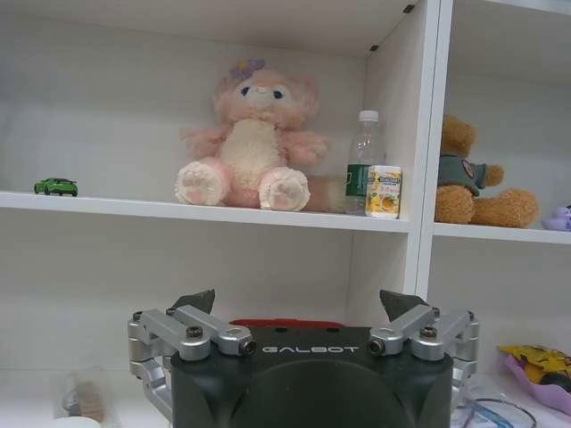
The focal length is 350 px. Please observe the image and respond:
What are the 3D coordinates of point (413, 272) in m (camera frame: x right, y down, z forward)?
(0.193, 0.081, 0.508)

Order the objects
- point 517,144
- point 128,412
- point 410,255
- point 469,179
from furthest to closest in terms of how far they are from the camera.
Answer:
point 517,144 > point 469,179 > point 128,412 > point 410,255

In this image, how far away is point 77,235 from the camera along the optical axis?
67.0 centimetres

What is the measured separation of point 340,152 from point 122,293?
52.1 cm

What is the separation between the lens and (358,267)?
27.35 inches

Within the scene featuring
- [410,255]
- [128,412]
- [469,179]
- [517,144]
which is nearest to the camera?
[410,255]

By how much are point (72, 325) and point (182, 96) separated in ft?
1.626

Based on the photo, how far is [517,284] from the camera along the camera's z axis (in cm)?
79.4

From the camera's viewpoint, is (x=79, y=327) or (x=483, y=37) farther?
(x=79, y=327)

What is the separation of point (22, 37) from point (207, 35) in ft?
1.109

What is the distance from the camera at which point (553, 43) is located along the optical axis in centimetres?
60.4

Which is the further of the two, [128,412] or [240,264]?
[240,264]

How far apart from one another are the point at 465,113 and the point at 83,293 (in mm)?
880

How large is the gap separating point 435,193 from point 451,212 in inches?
1.93

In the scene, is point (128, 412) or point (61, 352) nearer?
point (128, 412)

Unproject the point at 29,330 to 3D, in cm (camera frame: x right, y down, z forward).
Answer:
(-48.4, 21.9, 66.8)

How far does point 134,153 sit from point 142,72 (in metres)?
0.157

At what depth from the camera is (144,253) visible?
687 mm

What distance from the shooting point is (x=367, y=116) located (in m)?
0.592

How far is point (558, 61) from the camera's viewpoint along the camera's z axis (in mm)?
672

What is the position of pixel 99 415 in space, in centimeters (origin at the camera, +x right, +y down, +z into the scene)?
(-27.7, 30.5, 52.9)

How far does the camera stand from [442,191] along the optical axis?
0.538 m

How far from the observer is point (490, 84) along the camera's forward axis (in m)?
0.763
